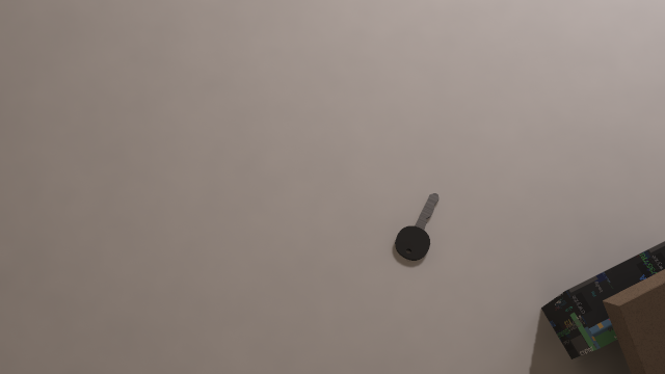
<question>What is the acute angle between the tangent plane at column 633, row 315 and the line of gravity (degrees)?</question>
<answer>65 degrees.</answer>
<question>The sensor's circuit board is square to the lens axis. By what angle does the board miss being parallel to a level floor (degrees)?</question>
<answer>22 degrees.</answer>
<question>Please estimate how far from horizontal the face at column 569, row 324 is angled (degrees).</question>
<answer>90 degrees.</answer>
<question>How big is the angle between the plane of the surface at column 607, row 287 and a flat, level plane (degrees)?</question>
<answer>0 degrees.</answer>
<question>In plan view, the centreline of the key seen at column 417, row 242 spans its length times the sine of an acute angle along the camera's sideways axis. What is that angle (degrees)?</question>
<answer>37 degrees.</answer>
